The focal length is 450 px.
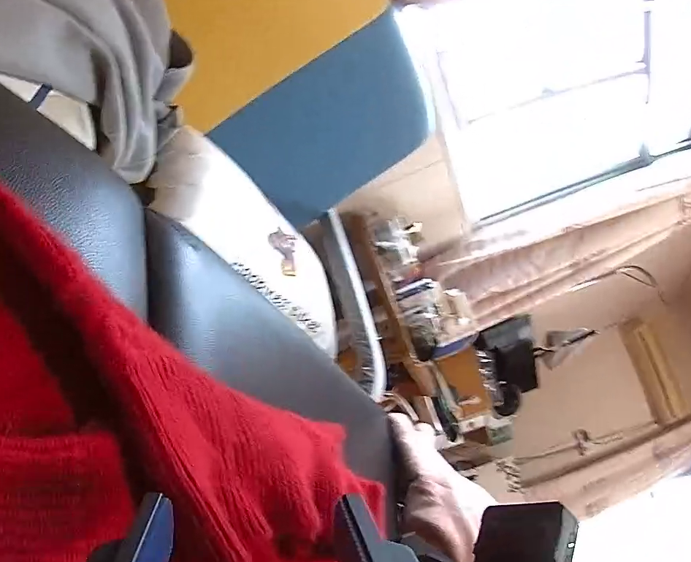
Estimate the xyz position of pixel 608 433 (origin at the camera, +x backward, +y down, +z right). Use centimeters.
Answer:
(-271.3, 94.3, 195.3)

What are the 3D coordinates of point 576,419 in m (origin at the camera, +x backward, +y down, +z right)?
(-2.833, 0.877, 1.715)

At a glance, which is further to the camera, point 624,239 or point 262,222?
point 624,239

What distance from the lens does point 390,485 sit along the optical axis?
1.863ft

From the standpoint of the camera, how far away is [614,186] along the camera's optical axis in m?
1.65

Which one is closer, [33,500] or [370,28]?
[33,500]

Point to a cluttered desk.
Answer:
[445,327]

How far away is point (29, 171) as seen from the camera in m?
0.18

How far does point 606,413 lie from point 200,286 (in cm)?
330.9

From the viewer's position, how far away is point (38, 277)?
0.413 ft

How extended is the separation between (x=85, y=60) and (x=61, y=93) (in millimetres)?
44

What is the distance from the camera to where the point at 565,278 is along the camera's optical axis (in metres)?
1.75

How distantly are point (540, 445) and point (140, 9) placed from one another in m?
3.26

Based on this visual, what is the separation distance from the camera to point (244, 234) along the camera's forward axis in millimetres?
666

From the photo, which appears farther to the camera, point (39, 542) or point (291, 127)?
point (291, 127)

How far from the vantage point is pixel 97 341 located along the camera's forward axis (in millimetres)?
131

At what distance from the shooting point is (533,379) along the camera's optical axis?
2733mm

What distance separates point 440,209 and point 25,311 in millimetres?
1653
